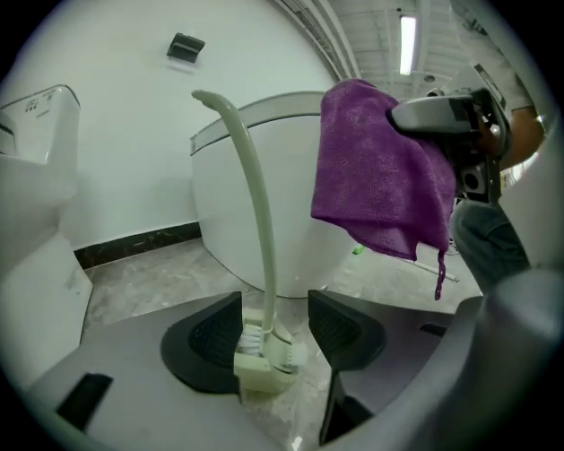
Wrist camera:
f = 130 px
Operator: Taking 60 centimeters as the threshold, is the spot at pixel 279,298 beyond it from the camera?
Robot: no
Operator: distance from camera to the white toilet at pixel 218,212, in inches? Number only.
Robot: 16.0
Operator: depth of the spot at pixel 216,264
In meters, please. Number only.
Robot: 0.493
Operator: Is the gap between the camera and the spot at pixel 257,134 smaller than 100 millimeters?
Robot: no
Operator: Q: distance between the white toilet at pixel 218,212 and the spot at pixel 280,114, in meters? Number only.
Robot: 0.325
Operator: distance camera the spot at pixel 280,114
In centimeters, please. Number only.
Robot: 21.4
